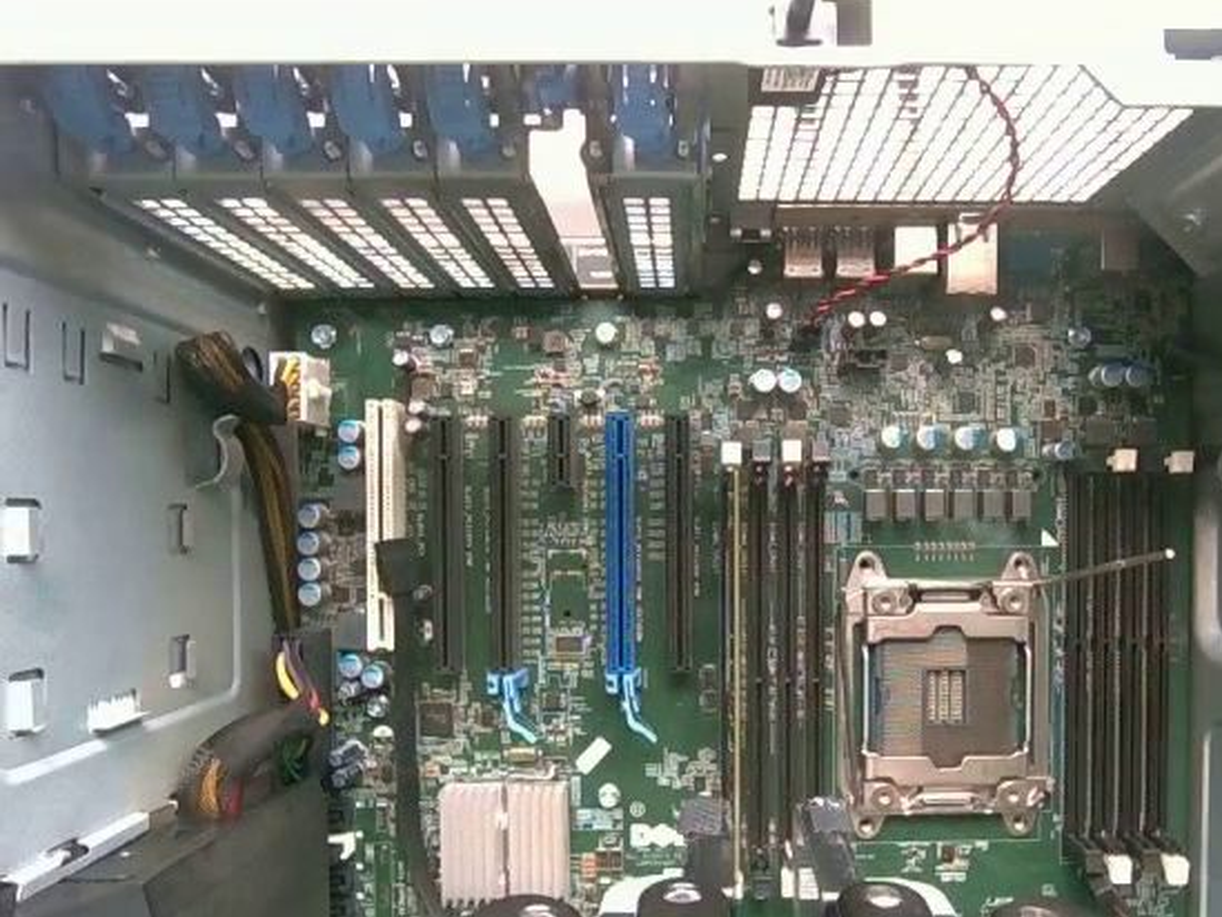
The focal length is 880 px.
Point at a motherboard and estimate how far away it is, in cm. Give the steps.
Pixel: (720, 533)
Edge pixels: (338, 701), (1186, 623)
Span in pixels = √((1186 - 338)² + (701 - 623)²) = 852 px
True span ≈ 30.6 cm
Distance from the camera = focal length · true span / span in pixels = 880 · 30.6 / 852 = 31.6 cm
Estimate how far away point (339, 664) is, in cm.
30.9
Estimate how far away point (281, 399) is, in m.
0.265
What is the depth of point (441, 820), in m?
0.303
